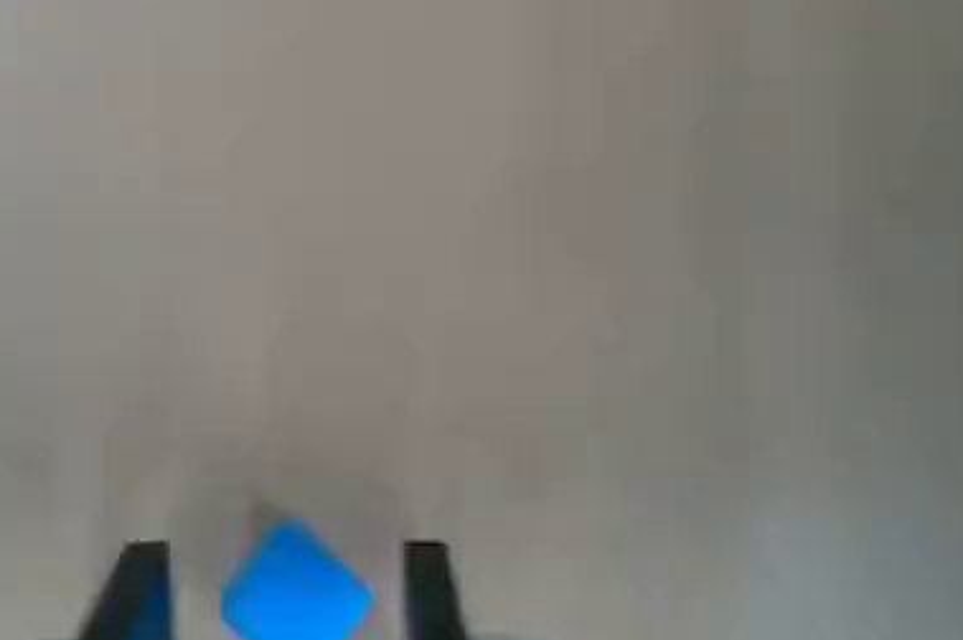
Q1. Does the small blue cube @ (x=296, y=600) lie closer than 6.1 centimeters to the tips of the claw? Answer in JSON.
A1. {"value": true}

